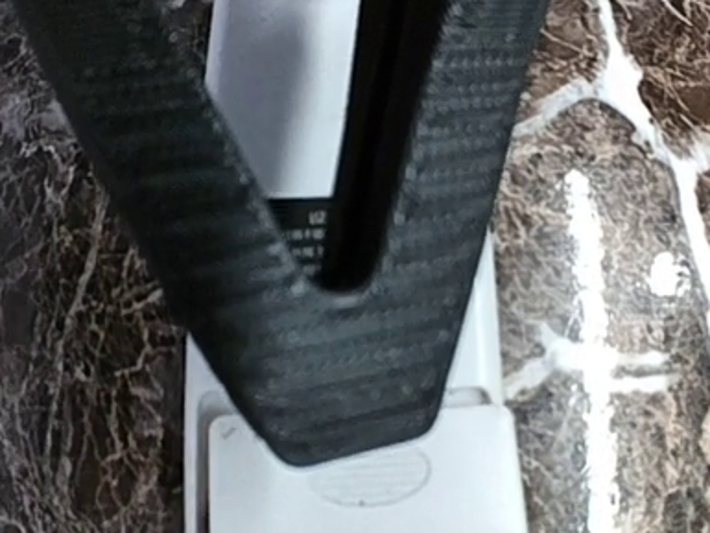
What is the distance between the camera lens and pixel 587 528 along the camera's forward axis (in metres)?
0.112

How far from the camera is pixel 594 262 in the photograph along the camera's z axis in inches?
4.99

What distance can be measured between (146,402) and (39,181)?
5.6 centimetres

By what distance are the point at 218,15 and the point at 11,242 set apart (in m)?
0.066

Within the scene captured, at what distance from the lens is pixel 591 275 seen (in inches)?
4.96

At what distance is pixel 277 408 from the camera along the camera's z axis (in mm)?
50

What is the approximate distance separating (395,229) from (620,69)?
11.8 cm

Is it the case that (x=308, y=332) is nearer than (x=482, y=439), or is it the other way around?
(x=308, y=332)

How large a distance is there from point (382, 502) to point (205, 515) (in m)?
0.030

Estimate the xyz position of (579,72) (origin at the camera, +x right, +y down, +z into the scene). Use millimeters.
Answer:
(54, -46, 140)

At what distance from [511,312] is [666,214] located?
4.4 centimetres

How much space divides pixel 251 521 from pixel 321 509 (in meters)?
0.011

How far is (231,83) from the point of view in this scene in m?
0.117

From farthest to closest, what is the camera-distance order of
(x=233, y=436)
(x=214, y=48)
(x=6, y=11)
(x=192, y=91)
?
(x=6, y=11) > (x=214, y=48) > (x=233, y=436) > (x=192, y=91)

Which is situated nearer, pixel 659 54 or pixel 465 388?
pixel 465 388

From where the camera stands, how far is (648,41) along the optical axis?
0.143 m

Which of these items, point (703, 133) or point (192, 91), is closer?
point (192, 91)

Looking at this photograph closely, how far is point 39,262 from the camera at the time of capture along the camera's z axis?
0.406 feet

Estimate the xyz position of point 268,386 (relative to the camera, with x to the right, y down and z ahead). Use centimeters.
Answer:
(-0.7, 0.9, 4.9)

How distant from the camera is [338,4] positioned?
0.398 ft

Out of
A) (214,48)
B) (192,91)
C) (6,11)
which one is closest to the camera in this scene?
(192,91)

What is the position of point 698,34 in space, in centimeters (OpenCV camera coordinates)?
(9.2, -6.2, 14.5)

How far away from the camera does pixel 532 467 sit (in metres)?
0.115
